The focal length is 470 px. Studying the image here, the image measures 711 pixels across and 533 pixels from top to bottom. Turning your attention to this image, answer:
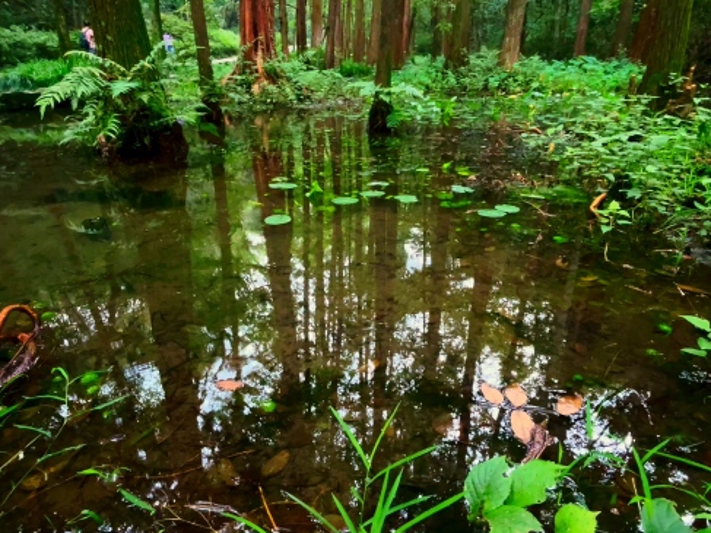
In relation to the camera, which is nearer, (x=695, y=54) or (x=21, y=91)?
(x=21, y=91)

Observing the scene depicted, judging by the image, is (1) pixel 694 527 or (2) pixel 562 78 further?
(2) pixel 562 78

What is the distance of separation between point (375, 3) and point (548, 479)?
1718cm

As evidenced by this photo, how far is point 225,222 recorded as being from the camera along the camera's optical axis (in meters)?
3.42

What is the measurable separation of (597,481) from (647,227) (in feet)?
7.88

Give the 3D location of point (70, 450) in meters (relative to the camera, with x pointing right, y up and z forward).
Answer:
(-0.89, -0.58, 1.46)

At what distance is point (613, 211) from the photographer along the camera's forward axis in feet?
10.3

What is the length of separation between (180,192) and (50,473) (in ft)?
10.4

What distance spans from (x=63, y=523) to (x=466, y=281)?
2.01m

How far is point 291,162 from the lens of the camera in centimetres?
520

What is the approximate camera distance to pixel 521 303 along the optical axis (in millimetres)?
2340

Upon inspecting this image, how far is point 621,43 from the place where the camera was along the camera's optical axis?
15355 mm

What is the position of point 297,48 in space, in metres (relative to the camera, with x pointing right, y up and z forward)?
(-2.03, 7.52, 16.28)

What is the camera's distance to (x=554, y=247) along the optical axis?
2.94 metres

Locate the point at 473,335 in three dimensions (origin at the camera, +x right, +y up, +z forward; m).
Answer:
(0.52, -0.30, 2.10)

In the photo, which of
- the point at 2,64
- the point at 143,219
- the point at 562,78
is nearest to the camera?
the point at 143,219

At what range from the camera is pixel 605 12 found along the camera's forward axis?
18249 millimetres

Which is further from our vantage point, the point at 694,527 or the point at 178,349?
the point at 178,349

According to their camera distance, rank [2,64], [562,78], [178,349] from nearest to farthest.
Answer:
[178,349] < [562,78] < [2,64]

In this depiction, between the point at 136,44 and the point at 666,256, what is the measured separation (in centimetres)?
526

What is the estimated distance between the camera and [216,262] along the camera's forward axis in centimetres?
281

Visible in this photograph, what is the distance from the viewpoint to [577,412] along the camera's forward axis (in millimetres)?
1616

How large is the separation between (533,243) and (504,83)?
28.9ft
